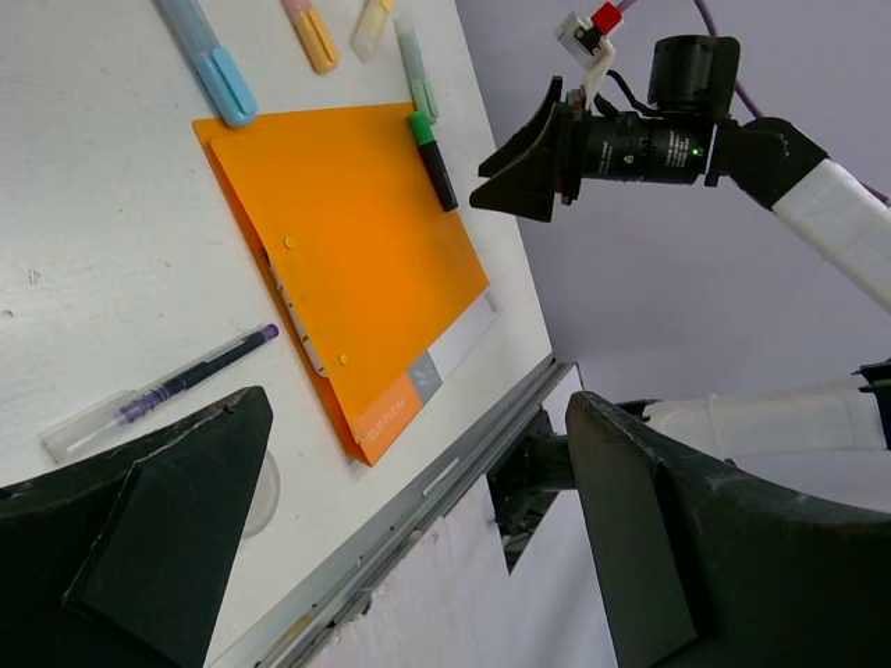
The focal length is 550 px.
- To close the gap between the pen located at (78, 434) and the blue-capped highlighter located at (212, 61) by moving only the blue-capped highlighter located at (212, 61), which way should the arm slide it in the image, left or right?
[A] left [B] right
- A
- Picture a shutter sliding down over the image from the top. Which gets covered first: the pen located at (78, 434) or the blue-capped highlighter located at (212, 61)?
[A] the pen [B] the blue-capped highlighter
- B
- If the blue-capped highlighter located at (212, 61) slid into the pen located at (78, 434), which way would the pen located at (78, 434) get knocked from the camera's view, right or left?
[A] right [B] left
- B
